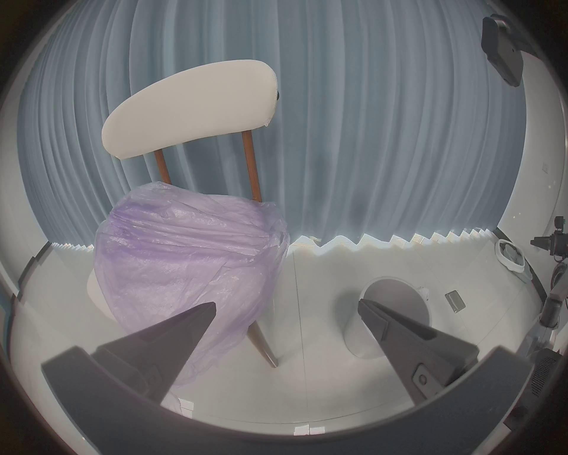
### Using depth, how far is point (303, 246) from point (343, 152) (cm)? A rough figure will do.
roughly 54 centimetres

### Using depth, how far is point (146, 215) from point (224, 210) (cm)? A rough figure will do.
roughly 16 centimetres

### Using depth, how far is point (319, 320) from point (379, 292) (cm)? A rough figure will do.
roughly 26 centimetres

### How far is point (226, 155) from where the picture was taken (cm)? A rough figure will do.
roughly 53 centimetres

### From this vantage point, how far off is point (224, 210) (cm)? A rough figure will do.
roughly 33 centimetres

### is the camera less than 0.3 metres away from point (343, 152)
no

